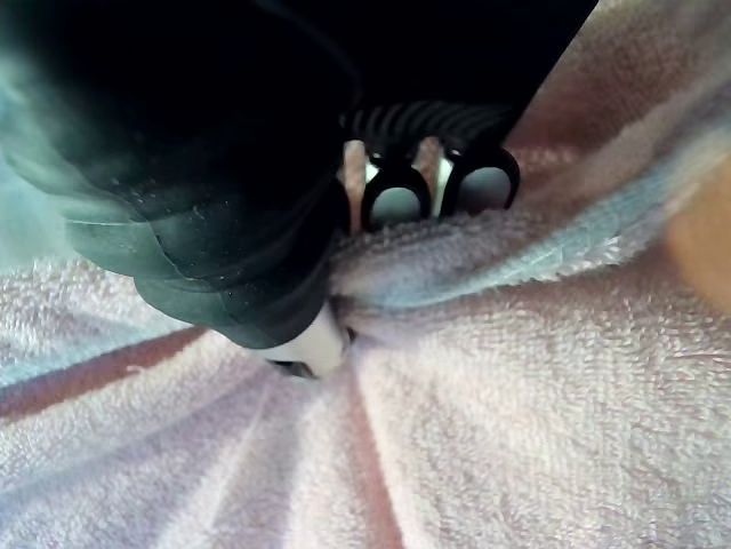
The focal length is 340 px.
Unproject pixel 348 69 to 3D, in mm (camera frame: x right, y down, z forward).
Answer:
(-1, -38, 59)

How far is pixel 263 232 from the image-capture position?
0.199 ft

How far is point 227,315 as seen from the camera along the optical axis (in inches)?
2.56

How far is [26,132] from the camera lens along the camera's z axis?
1.57 inches

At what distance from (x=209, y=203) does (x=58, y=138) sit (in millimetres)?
18

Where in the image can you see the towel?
(491,389)

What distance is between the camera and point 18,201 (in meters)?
0.14

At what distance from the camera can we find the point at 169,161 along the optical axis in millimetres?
45

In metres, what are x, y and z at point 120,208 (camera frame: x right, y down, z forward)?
(-0.033, -0.011, 0.048)

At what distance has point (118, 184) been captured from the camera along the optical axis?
0.144 ft

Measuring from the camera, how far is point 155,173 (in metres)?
0.04

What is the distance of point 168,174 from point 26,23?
0.062ft

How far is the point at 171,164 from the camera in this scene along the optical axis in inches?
1.77

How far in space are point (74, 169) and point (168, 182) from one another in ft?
0.03
